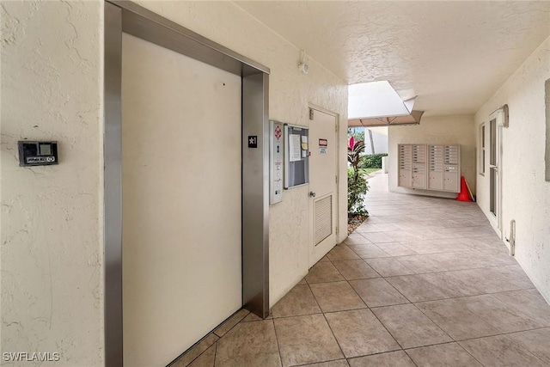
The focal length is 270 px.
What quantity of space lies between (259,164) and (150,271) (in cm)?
109

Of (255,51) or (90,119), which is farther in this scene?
(255,51)

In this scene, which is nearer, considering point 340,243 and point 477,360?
point 477,360

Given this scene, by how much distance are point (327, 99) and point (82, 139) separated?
9.40 ft

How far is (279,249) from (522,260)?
303cm

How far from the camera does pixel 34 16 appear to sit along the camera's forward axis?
3.24ft

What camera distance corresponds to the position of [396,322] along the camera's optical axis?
7.25ft

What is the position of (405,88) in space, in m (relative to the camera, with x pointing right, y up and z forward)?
(2.12, 1.55, 4.37)

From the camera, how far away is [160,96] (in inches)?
64.8

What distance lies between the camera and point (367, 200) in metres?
7.93

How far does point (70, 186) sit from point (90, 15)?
2.38ft

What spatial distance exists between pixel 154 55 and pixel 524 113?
12.8 feet

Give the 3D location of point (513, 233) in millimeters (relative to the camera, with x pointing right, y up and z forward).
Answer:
(3158, -660, 3553)

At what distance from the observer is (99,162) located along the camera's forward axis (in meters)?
1.17

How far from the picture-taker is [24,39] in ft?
3.19

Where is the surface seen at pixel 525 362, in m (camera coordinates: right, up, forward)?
(1.65, -1.18, 1.77)

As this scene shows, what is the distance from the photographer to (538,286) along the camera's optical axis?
106 inches

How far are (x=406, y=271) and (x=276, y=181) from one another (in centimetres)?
205

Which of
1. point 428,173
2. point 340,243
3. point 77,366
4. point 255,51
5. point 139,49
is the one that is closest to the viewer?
point 77,366

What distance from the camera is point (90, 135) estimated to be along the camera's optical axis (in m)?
1.14

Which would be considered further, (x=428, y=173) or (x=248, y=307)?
(x=428, y=173)

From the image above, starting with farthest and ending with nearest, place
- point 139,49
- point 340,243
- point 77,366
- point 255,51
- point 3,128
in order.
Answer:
point 340,243 > point 255,51 > point 139,49 > point 77,366 > point 3,128

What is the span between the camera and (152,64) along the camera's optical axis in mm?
1595
